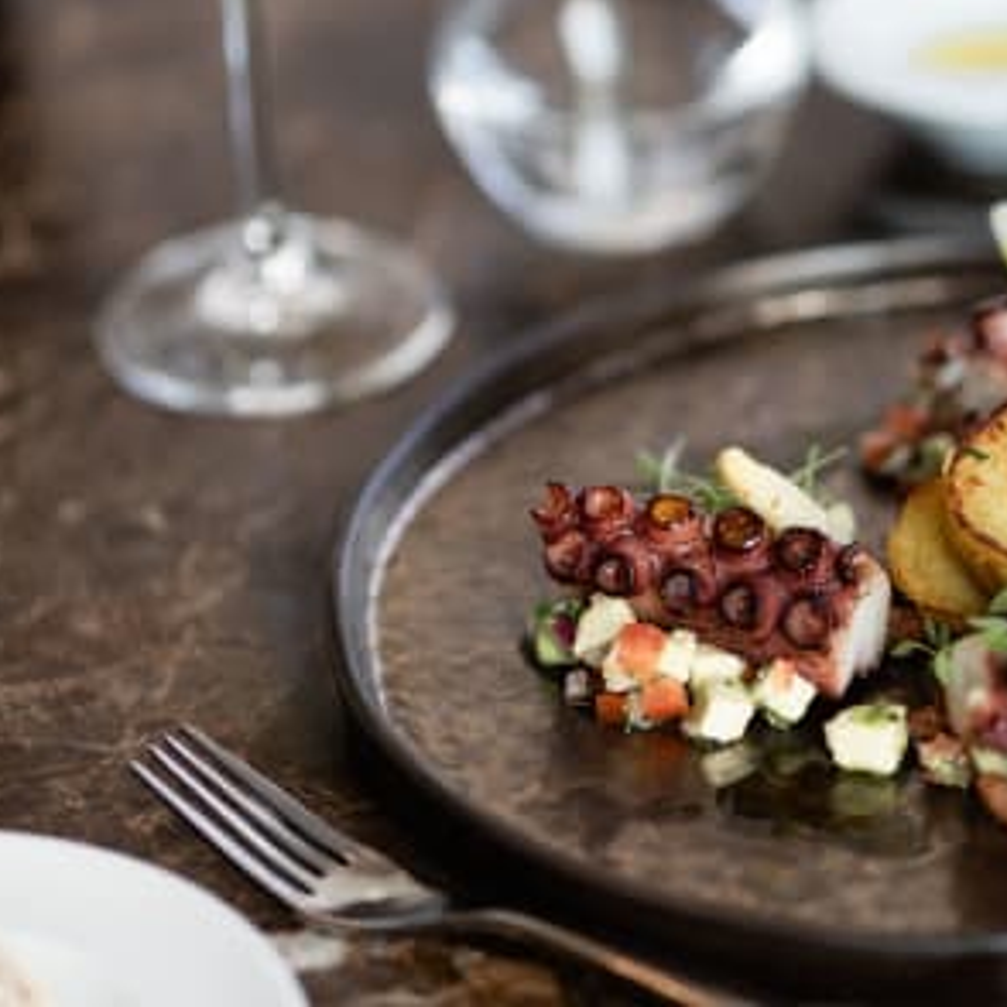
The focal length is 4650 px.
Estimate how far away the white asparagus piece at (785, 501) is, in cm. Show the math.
Edge pixels: (714, 465), (855, 539)
True size ≈ 3.2 cm
Apparent size = √((855 - 714)² + (539 - 465)²) = 159 px
Depth = focal length · true size / apparent size = 4650 · 3.2 / 159 = 93.6 cm
